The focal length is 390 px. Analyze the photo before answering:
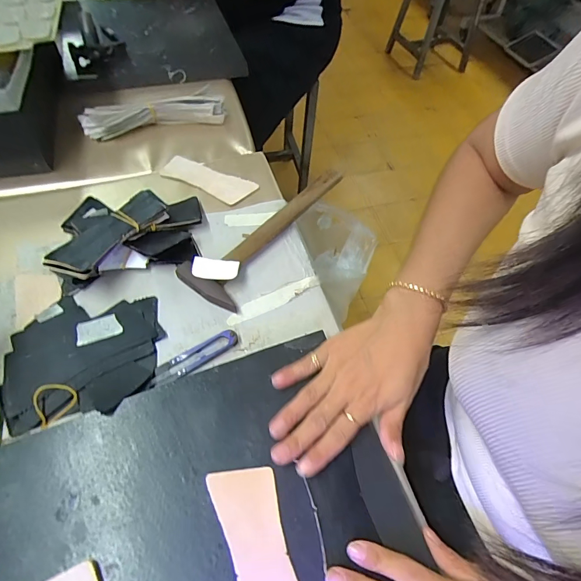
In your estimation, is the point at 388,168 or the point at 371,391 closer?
the point at 371,391

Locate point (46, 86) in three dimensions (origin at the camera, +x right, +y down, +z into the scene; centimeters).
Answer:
(-36.0, -30.1, 57.2)

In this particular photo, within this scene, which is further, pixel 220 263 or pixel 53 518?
pixel 220 263

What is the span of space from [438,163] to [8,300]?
6.222 ft

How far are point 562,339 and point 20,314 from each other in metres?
0.472

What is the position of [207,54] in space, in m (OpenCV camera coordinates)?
(-0.150, -0.430, 0.706)

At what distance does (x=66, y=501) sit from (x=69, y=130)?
505 millimetres

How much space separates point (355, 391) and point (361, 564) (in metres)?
0.123

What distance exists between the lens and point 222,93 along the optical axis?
650 millimetres

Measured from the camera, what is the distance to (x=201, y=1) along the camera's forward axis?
2.573 feet

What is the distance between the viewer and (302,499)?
310 millimetres

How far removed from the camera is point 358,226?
636 millimetres

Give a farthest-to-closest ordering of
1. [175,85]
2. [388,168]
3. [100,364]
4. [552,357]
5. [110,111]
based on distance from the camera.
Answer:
[388,168] > [175,85] > [110,111] > [100,364] > [552,357]

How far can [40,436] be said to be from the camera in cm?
32.4

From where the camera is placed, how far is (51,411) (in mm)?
350

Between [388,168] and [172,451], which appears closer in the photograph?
[172,451]

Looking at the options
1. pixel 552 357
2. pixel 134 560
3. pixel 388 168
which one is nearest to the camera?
pixel 552 357

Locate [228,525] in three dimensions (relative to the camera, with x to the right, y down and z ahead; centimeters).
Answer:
(-4.7, 18.0, 29.7)

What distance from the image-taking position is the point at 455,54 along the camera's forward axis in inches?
84.67

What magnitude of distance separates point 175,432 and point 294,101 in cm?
100.5

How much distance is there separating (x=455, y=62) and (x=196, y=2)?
6.239 ft

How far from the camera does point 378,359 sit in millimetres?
331

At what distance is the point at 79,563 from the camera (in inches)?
10.92
